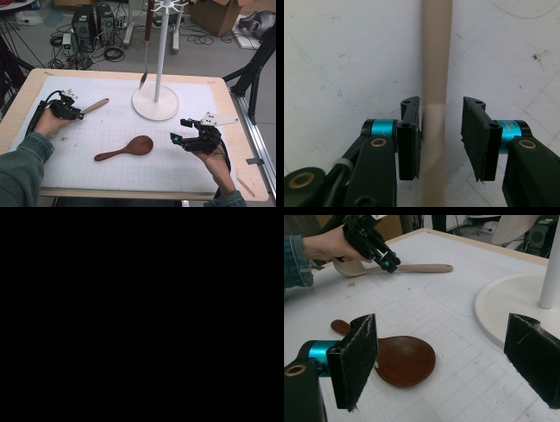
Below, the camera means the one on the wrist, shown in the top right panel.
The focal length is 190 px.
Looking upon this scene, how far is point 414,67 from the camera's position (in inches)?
5.18

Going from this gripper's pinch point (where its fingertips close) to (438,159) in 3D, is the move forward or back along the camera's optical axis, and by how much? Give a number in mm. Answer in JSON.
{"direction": "back", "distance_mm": 20}

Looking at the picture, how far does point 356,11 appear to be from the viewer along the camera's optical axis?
0.480 feet

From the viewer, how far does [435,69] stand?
0.11 m

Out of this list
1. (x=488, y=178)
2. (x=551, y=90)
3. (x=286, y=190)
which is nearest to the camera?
(x=286, y=190)

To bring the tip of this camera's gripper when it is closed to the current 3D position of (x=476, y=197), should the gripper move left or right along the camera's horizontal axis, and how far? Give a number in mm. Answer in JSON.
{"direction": "right", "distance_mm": 20}

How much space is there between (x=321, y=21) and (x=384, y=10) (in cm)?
4.9

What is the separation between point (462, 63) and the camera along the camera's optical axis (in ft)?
0.43

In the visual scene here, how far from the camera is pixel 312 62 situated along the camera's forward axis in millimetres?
133

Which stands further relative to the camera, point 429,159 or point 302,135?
point 302,135

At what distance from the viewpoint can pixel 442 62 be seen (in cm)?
12.2

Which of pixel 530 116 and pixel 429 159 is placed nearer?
pixel 429 159

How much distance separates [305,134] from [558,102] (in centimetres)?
16.7

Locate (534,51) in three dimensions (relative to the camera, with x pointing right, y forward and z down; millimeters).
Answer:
(82, 135, -38)

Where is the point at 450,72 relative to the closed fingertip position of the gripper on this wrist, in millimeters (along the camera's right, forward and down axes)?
(9, 18, -28)

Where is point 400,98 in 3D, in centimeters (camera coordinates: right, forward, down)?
(-1.5, 12.5, -0.3)

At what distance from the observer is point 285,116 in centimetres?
12.1

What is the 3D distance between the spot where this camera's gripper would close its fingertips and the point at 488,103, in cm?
3.6

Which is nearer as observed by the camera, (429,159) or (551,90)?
(429,159)

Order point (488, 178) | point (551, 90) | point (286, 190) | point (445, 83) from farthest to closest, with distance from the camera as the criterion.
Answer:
point (551, 90) → point (445, 83) → point (488, 178) → point (286, 190)

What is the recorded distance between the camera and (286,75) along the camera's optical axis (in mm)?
130

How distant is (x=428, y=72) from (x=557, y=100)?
90mm

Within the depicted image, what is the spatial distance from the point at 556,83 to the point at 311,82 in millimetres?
169

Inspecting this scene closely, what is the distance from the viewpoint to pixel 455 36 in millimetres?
139

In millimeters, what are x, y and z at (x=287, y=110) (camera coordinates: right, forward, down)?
(-89, 123, 4)

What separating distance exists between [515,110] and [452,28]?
75 millimetres

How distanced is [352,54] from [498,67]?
0.10 meters
